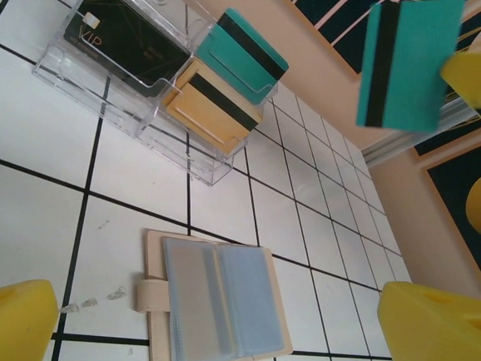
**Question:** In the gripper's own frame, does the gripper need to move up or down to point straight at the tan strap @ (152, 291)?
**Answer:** down

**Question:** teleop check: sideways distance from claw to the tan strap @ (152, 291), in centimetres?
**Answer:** left: 4 cm

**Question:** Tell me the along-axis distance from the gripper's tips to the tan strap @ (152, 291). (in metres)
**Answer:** around 0.10 m

